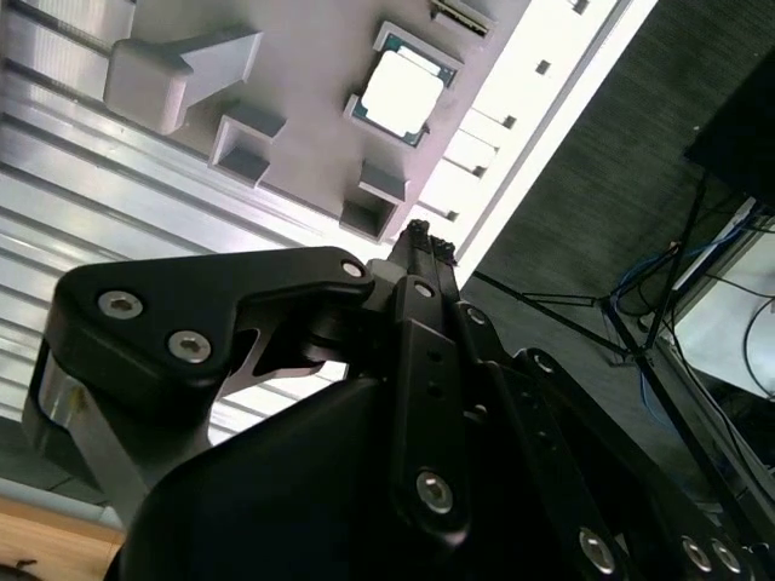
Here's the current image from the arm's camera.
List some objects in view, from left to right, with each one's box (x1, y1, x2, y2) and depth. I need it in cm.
- black tripod stand: [24, 222, 770, 581]; 7.1 cm
- white square chip: [361, 47, 444, 137]; 30.5 cm
- black tripod stand: [473, 173, 775, 542]; 105.0 cm

